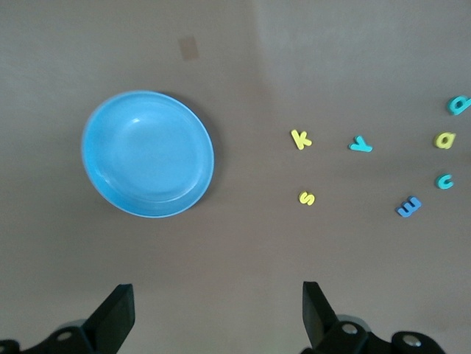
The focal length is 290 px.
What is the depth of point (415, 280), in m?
0.539
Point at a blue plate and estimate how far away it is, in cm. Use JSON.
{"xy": [148, 154], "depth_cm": 44.9}
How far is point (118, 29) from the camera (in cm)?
39.6
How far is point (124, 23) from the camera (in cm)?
39.3
